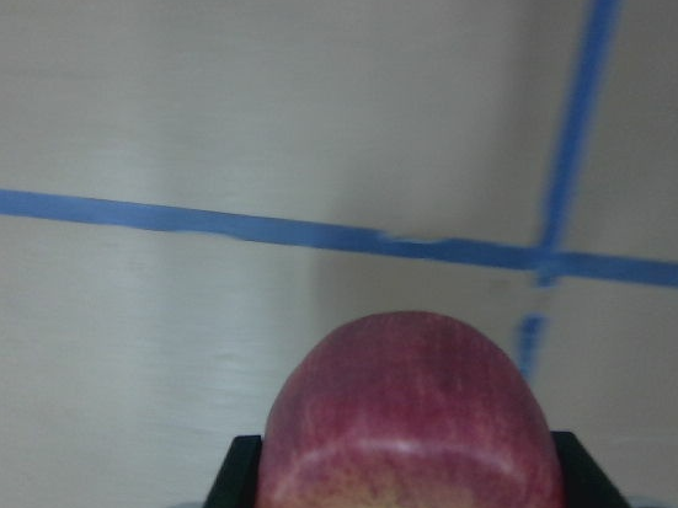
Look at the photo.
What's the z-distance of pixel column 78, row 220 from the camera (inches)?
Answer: 8.9 inches
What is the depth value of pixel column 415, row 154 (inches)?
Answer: 8.6 inches
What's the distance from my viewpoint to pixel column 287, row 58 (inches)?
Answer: 8.3 inches
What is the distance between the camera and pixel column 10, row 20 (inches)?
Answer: 8.3 inches
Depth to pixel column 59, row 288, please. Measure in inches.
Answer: 9.2 inches
